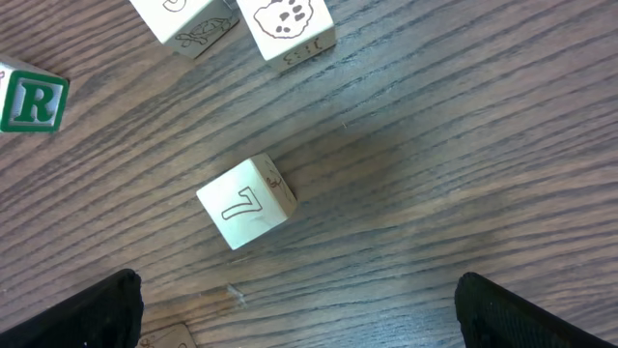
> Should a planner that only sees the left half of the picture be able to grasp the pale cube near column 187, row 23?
yes
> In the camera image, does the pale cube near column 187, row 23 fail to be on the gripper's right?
yes
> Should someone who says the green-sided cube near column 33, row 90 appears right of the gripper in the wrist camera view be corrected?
yes
